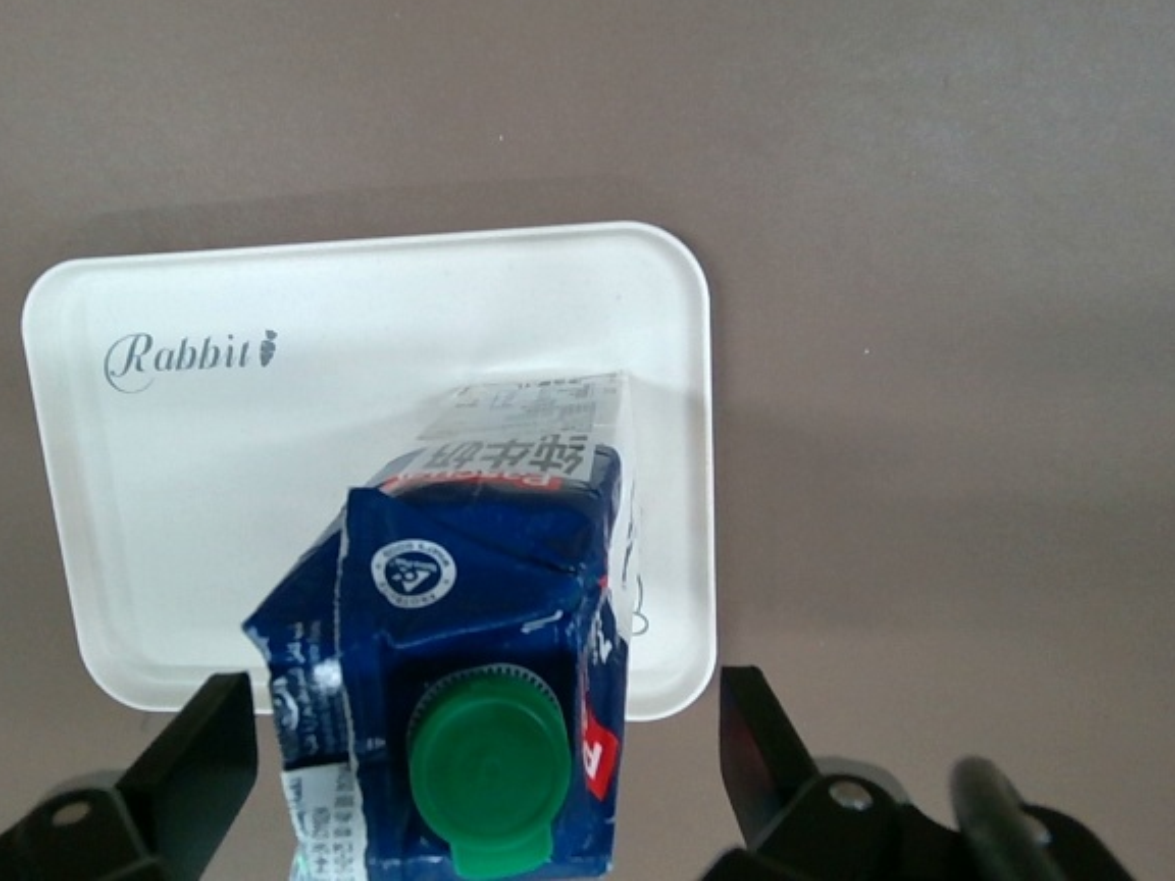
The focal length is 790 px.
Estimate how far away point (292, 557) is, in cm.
36.8
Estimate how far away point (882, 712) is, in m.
0.35
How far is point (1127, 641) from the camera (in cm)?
33.0
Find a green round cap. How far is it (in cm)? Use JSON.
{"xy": [490, 780], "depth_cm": 14.6}
